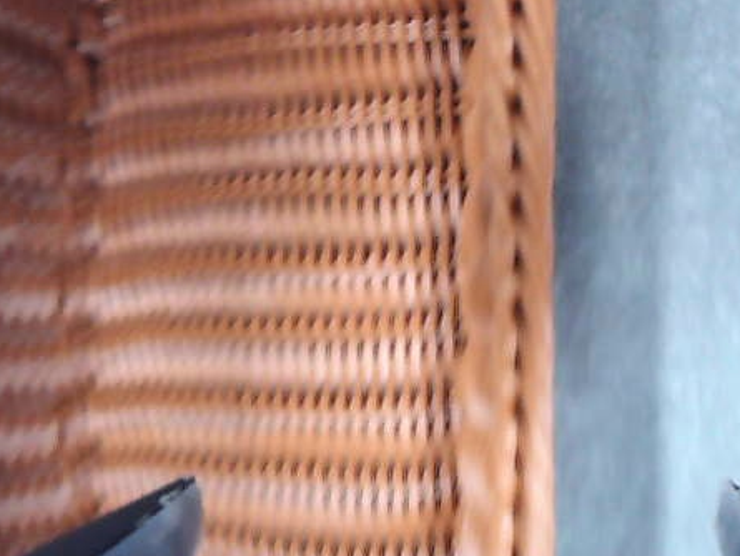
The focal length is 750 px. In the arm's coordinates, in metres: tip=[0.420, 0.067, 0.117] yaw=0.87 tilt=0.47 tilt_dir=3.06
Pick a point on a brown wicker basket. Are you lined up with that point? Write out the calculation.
Brown wicker basket: at (241, 190)
Spot straight below the gripper: (523, 468)
Error right in the image ≈ -0.099 m
Error up in the image ≈ 0.076 m
Image right, in the arm's axes = (cos(yaw), sin(yaw)) = (cos(0.87), sin(0.87)) = (0.645, 0.764)
Image up, in the arm's axes = (-sin(yaw), cos(yaw)) = (-0.764, 0.645)
Move = error right × image right + error up × image up = -0.099 × (0.645, 0.764) + 0.076 × (-0.764, 0.645) = (-0.122, -0.027) m
Goal = tip + move = (0.420, 0.067) + (-0.122, -0.027) = (0.298, 0.040) m
Distance to move = √((-0.122)² + (-0.027)²) = 0.125 m
Lined up (within 0.02 m)? 0.125 ≥ 0.02, so no
